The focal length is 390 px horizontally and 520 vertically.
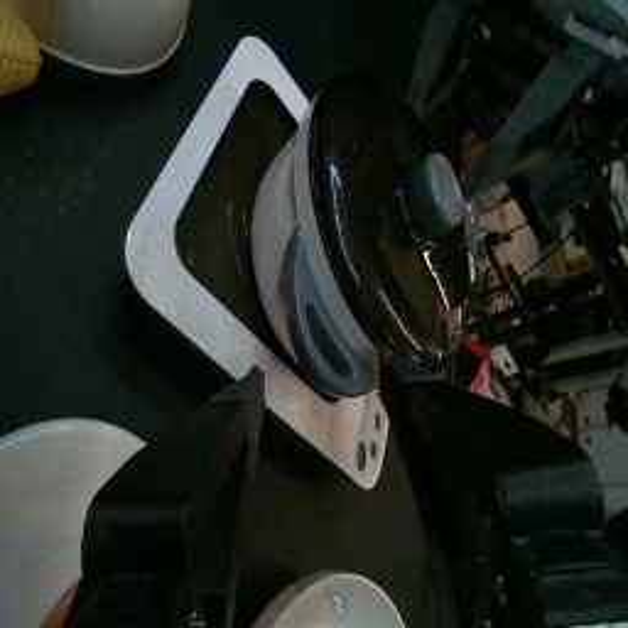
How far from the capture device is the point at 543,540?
0.071 metres

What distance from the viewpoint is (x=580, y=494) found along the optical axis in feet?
0.236

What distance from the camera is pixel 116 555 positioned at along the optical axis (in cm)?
6.8

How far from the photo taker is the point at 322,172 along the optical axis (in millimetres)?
168
